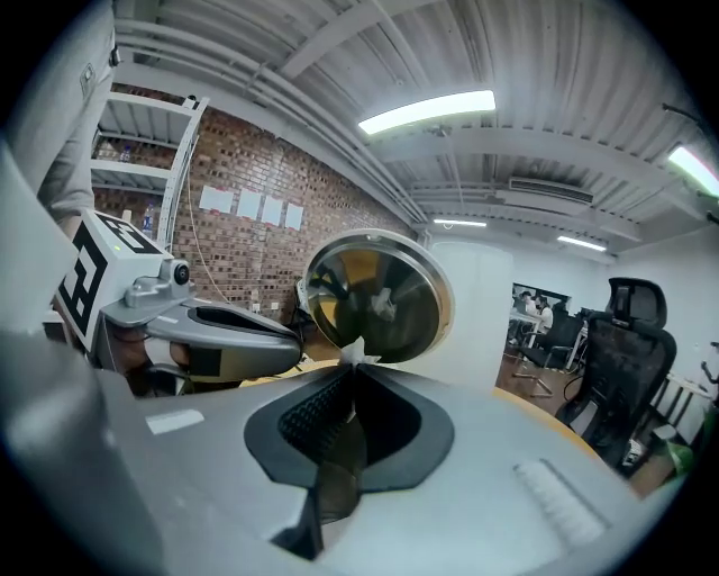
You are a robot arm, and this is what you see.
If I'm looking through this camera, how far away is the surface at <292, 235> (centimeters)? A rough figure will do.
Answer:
About 201 centimeters from the camera.
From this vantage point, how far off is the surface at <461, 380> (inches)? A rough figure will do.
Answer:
Somewhere near 6 inches.
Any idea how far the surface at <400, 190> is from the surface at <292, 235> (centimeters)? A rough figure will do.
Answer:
Straight line: 212 centimeters.
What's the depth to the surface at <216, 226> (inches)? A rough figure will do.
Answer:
52 inches, roughly.
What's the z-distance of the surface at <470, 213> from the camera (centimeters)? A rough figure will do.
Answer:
I'd say 389 centimeters.
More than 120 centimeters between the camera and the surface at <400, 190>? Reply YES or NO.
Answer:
YES
